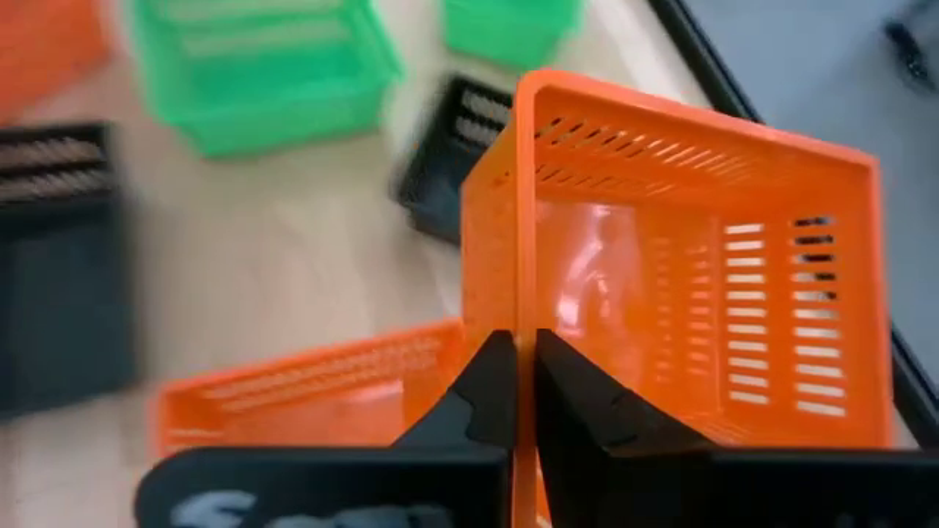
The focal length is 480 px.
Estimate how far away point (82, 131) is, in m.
0.254
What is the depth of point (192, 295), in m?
0.279
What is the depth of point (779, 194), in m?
0.172
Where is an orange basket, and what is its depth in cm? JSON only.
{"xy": [53, 46], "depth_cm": 29.7}
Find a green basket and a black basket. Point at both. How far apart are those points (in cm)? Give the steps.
Green basket: pixel (269, 74), depth ≈ 34.6 cm
Black basket: pixel (471, 116), depth ≈ 33.5 cm
Offset in the image plane ≈ 15.1 cm
Depth offset = 34.6 − 33.5 = 1.1 cm
Straight-line distance = √(offset in the image plane² + depth offset²) = √(15.1² + 1.1²) = 15.1 cm
